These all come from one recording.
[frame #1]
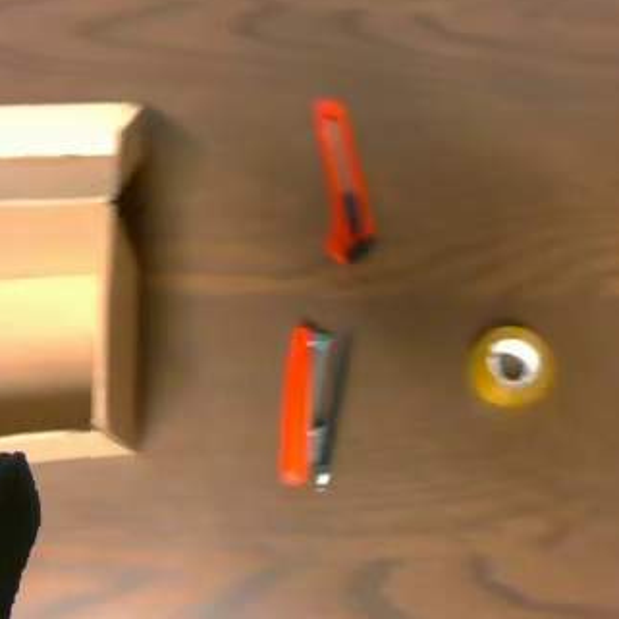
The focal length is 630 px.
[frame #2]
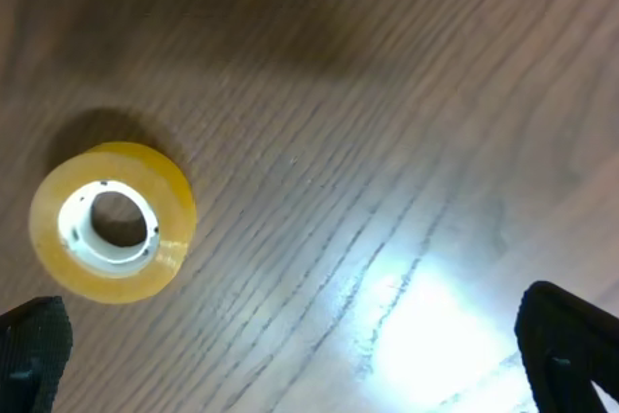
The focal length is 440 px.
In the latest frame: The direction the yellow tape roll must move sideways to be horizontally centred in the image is right.
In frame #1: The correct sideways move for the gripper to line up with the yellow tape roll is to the right.
